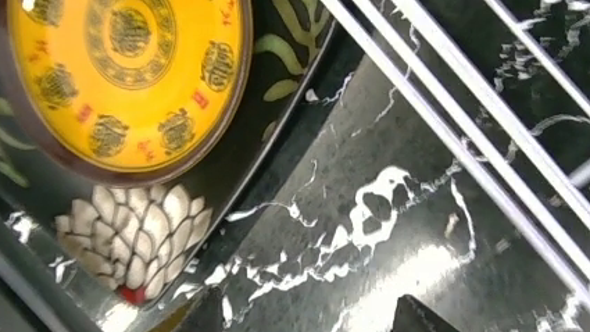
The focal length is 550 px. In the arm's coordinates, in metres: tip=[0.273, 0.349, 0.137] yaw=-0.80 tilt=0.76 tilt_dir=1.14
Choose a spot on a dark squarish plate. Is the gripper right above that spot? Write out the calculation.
Dark squarish plate: at (138, 236)
Spot straight below the gripper: (389, 232)
Gap right in the picture ~ -0.133 m
Gap up in the picture ~ -0.006 m
Picture right, in the arm's axes = (cos(yaw), sin(yaw)) = (cos(-0.80), sin(-0.80)) = (0.697, -0.717)
Picture up, in the arm's axes = (-sin(yaw), cos(yaw)) = (0.717, 0.697)
Move = gap right * picture right + gap up * picture up = -0.133 * (0.697, -0.717) + (-0.006) * (0.717, 0.697) = (-0.097, 0.091) m
New position = tip + move = (0.273, 0.349) + (-0.097, 0.091) = (0.176, 0.440) m
Distance to move = sqrt((-0.097)**2 + 0.091**2) = 0.133 m
Lined up (within 0.02 m)? 0.133 >= 0.02, so no
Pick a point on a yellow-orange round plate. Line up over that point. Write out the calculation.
Yellow-orange round plate: at (132, 32)
Spot straight below the gripper: (389, 232)
Gap right in the picture ~ -0.127 m
Gap up in the picture ~ 0.099 m
Picture right, in the arm's axes = (cos(yaw), sin(yaw)) = (cos(-0.80), sin(-0.80)) = (0.697, -0.717)
Picture up, in the arm's axes = (-sin(yaw), cos(yaw)) = (0.717, 0.697)
Move = gap right * picture right + gap up * picture up = -0.127 * (0.697, -0.717) + 0.099 * (0.717, 0.697) = (-0.018, 0.160) m
New position = tip + move = (0.273, 0.349) + (-0.018, 0.160) = (0.255, 0.509) m
Distance to move = sqrt((-0.018)**2 + 0.160**2) = 0.161 m
Lined up to begin with (within 0.02 m)? 0.161 >= 0.02, so no
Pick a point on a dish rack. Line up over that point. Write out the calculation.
Dish rack: at (525, 102)
Spot straight below the gripper: (389, 232)
Gap right in the picture ~ 0.059 m
Gap up in the picture ~ 0.060 m
Picture right, in the arm's axes = (cos(yaw), sin(yaw)) = (cos(-0.80), sin(-0.80)) = (0.697, -0.717)
Picture up, in the arm's axes = (-sin(yaw), cos(yaw)) = (0.717, 0.697)
Move = gap right * picture right + gap up * picture up = 0.059 * (0.697, -0.717) + 0.060 * (0.717, 0.697) = (0.084, 0.000) m
New position = tip + move = (0.273, 0.349) + (0.084, 0.000) = (0.357, 0.349) m
Distance to move = sqrt(0.084**2 + 0.000**2) = 0.084 m
Lined up to begin with (within 0.02 m)? 0.084 >= 0.02, so no
